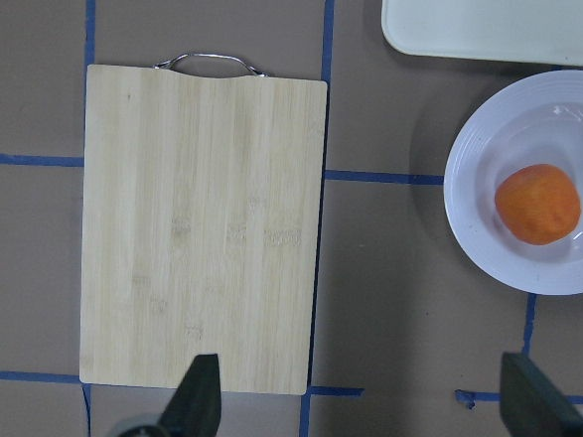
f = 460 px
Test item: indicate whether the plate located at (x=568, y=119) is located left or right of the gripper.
right
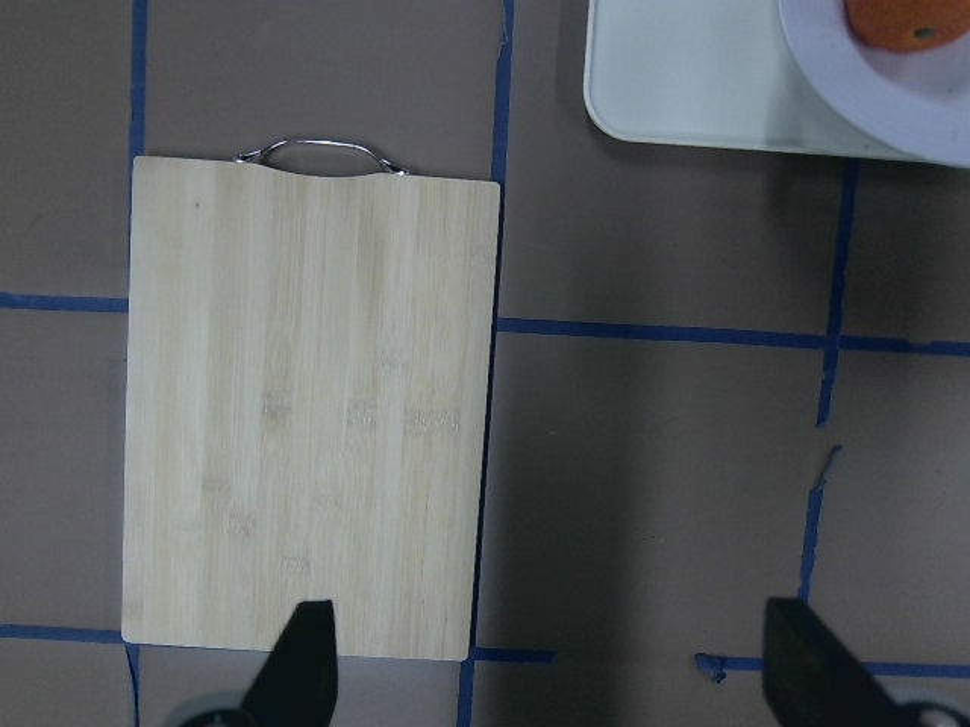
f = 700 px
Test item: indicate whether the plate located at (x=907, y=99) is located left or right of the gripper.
right
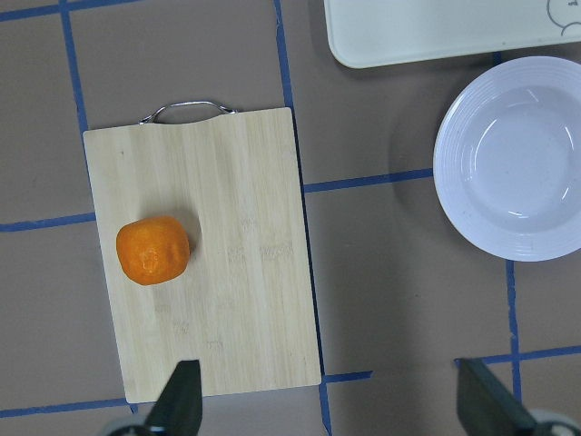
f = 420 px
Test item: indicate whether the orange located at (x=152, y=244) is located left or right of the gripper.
left
